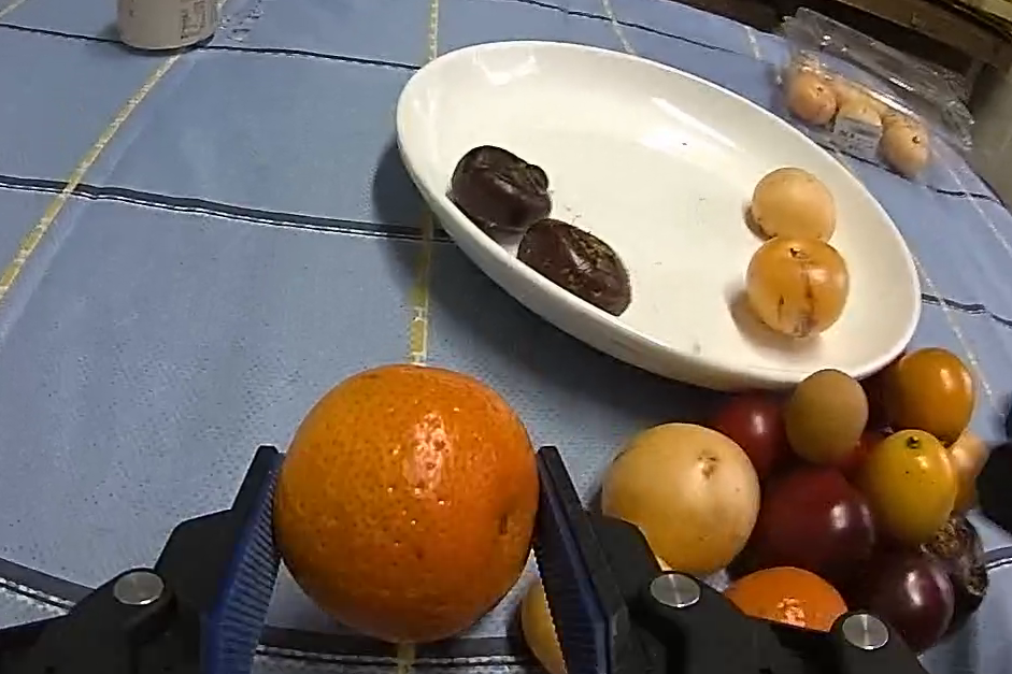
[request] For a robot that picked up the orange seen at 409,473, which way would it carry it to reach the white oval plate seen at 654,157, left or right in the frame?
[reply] right
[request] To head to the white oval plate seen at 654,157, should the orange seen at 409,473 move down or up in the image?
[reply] up
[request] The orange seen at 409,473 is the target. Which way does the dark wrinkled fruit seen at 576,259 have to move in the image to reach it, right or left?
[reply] left
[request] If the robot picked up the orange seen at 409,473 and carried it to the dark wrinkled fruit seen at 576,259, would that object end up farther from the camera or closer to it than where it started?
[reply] farther
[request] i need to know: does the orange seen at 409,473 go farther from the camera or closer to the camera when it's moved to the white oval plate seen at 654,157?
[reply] farther
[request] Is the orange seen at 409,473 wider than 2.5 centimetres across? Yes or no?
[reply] yes
